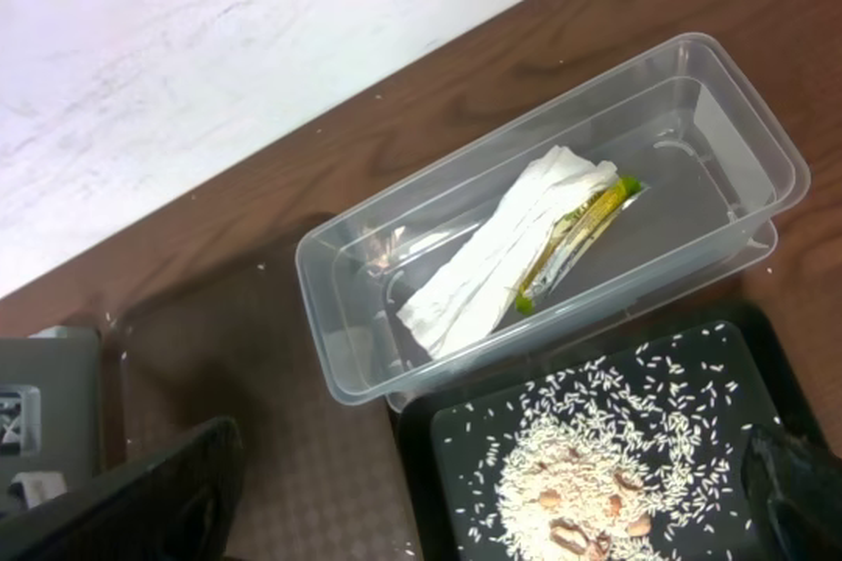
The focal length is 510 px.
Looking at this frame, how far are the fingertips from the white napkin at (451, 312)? 0.315 m.
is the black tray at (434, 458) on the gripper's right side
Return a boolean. False
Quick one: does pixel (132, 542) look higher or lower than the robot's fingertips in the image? Lower.
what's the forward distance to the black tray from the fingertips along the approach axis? 0.234 m.
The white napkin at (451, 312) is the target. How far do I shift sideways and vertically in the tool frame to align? 0.030 m left; 0.123 m down.
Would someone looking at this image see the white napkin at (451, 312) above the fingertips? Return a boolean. True.
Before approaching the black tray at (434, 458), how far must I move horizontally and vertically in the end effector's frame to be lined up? 0.043 m left; 0.226 m down.
